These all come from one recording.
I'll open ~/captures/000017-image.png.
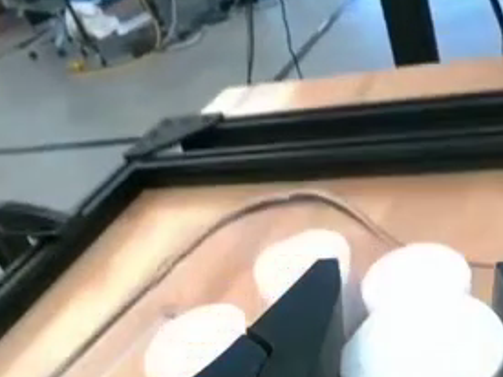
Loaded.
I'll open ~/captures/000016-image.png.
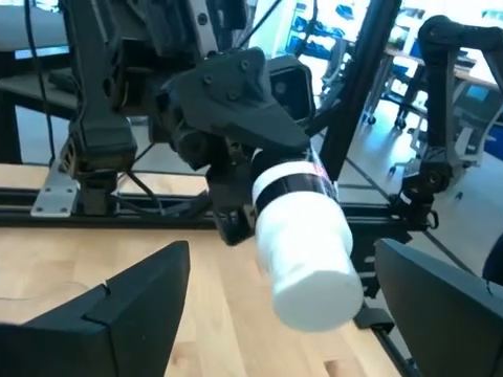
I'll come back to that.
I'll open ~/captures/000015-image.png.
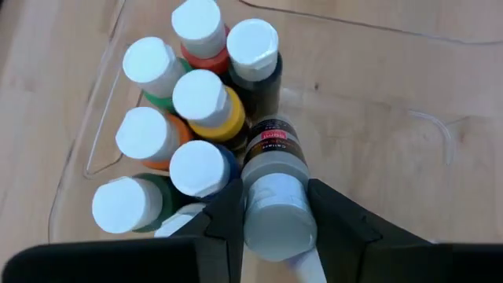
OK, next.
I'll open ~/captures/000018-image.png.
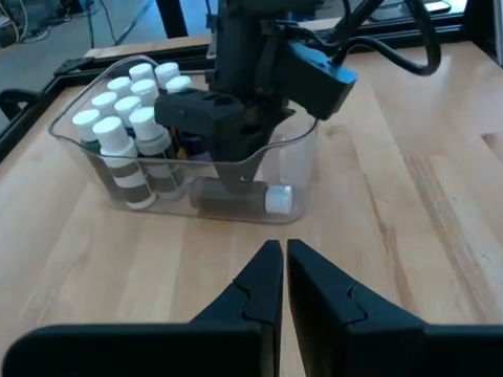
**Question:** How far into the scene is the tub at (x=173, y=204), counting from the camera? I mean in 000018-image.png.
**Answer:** 1.1 feet

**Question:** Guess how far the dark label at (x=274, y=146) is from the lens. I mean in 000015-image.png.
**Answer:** 0.4 feet

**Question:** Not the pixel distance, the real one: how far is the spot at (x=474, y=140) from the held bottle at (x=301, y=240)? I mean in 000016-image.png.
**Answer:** 11.7 feet

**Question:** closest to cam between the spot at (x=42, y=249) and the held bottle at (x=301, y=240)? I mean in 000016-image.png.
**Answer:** the held bottle at (x=301, y=240)

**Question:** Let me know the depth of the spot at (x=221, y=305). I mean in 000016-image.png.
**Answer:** 1.4 feet

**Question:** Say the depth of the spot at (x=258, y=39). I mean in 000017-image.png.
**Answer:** 12.1 feet

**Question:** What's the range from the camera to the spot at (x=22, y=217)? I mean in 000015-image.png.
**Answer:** 0.7 feet

